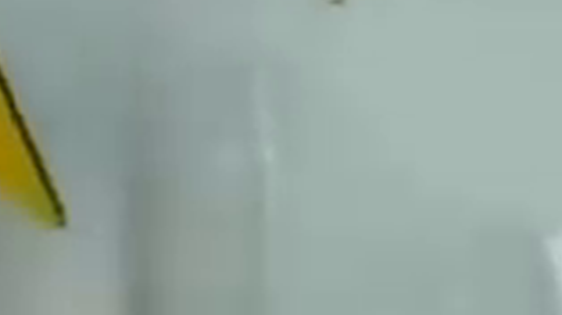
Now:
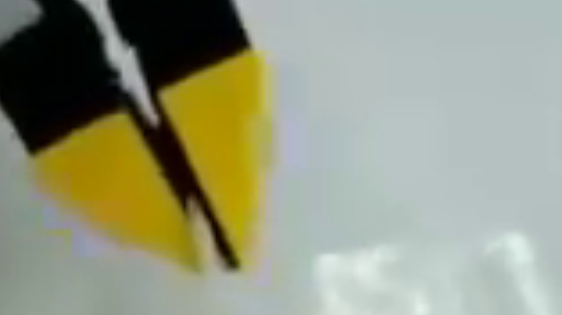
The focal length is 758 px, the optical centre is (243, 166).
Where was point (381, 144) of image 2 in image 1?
[379, 130]
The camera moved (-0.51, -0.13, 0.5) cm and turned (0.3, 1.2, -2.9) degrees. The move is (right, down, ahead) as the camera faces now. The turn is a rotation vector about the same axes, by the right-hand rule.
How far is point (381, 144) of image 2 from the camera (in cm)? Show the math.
Same point in image 1: (379, 130)
Lens distortion: small
With the camera's turn undone = (379, 130) rotated by (-0.3, -1.2, 2.9) degrees = (364, 141)
Shift in x = 364 - 381 = -17 px
Pixels from centre = 364 - 243 = 121 px
Depth = (focal length × move right - pixels from centre × move ahead) / shift = (758 × (-0.51) - 121 × 0.5) / (-17) = (-386.58 - 60.5) / (-17) = -447.08 / (-17) = 26.3 cm
